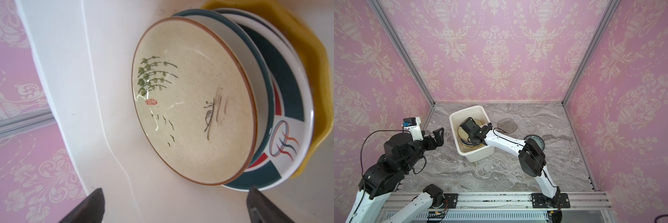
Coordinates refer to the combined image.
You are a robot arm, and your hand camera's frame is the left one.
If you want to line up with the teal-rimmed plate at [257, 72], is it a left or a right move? right
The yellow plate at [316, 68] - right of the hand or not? yes
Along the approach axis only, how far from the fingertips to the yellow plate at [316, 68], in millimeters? about 46 millimeters
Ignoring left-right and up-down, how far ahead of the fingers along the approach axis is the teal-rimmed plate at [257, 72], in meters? about 0.052 meters
